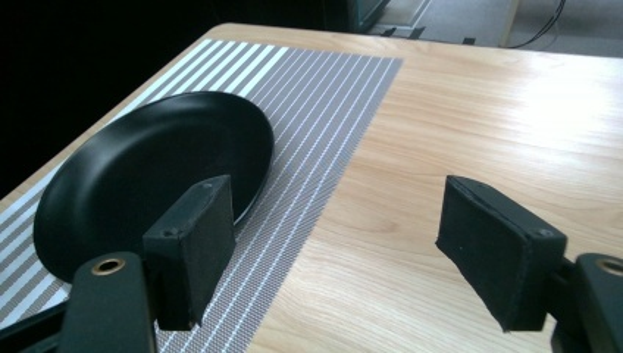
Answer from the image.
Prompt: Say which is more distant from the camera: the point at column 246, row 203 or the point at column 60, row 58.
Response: Out of the point at column 246, row 203 and the point at column 60, row 58, the one further from the camera is the point at column 60, row 58.

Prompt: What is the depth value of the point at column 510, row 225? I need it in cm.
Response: The range from the camera to the point at column 510, row 225 is 6.9 cm.

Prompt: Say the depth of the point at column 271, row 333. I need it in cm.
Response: The range from the camera to the point at column 271, row 333 is 20.1 cm.

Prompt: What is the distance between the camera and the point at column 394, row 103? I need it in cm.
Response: The point at column 394, row 103 lies at roughly 31.3 cm from the camera.

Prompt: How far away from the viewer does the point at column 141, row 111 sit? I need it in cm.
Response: The camera is separated from the point at column 141, row 111 by 33.8 cm.

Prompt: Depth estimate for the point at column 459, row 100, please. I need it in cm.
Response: In this image, the depth of the point at column 459, row 100 is roughly 30.0 cm.

